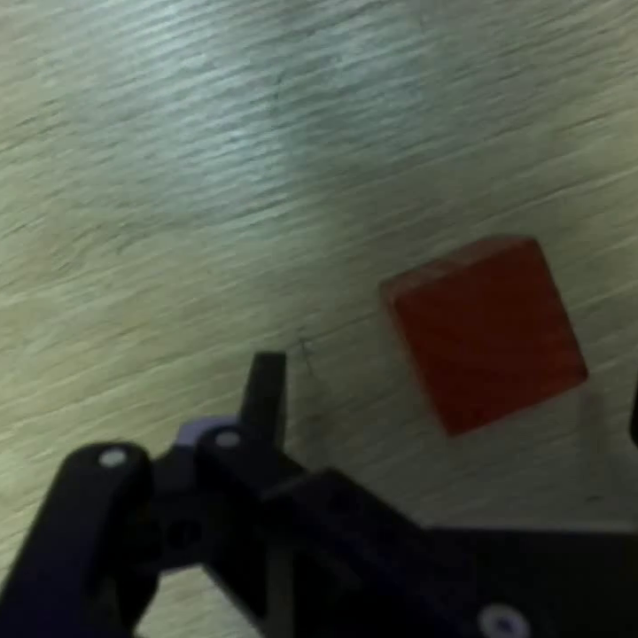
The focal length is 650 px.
width of the cubic orange block ... 41 millimeters
